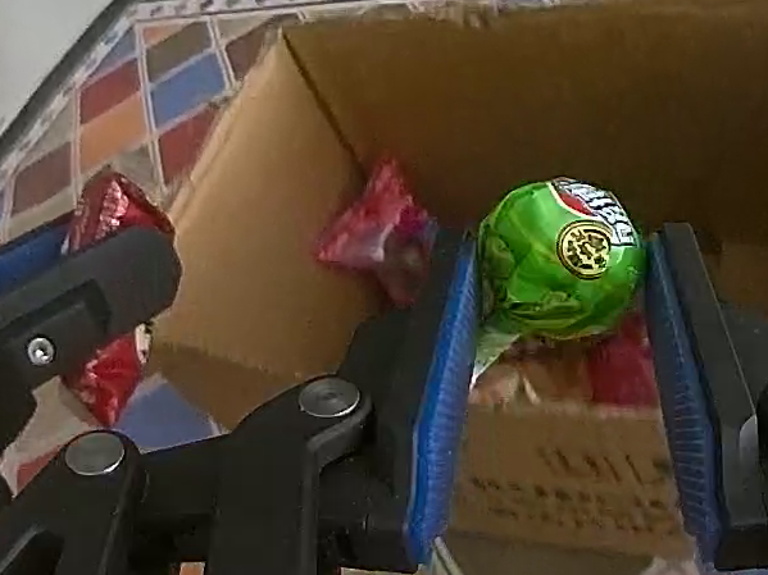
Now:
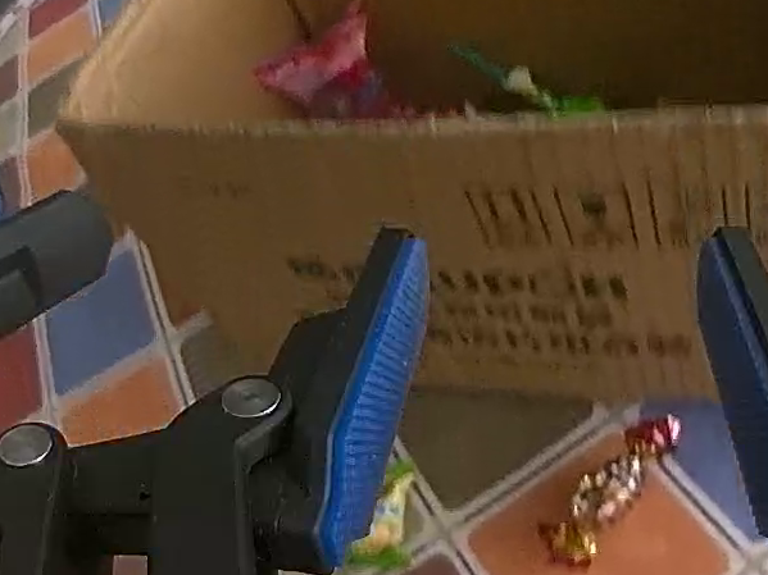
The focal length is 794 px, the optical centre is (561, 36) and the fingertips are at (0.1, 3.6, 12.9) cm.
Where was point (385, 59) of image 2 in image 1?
[441, 206]
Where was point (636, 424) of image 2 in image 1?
out of view
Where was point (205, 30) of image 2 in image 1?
[261, 193]
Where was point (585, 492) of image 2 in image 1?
out of view
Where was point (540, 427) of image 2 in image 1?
out of view
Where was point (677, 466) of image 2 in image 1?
out of view
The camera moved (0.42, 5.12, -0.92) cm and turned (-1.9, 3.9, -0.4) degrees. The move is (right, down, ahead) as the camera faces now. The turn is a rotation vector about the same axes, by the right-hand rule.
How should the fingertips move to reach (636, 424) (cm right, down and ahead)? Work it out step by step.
Same point in image 1: out of view, so can't triangulate
Depth by eye ≈ 25.5 cm
Right of the camera ≈ 2.7 cm
Down from the camera ≈ 13.7 cm
From the fingertips = (right, down, depth) − fingertips = (2.7, 13.7, 25.5) − (0.1, 3.6, 12.9) = (2.6, 10.1, 12.6) cm
Between the fingers? no
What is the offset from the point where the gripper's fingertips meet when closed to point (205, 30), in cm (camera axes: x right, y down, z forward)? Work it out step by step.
Same point in image 1: (261, 193)
Lens distortion: too large to triangulate
Depth by eye ≈ 28.5 cm
Right of the camera ≈ -13.8 cm
Down from the camera ≈ -0.2 cm
From the fingertips = (right, down, depth) − fingertips = (-13.8, -0.2, 28.5) − (0.1, 3.6, 12.9) = (-13.9, -3.8, 15.6) cm
Between the fingers? no
